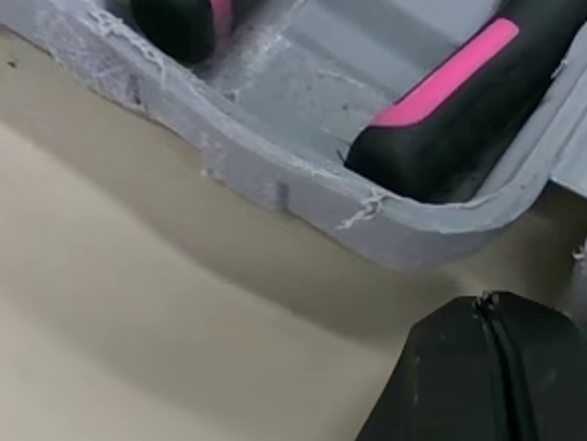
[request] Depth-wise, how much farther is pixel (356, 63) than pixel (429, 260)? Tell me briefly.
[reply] 1.0 inches.
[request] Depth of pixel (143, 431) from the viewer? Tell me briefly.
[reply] Somewhere near 3.8 inches.
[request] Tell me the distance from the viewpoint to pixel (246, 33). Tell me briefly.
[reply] Pixel (246, 33) sits about 4.6 inches away.
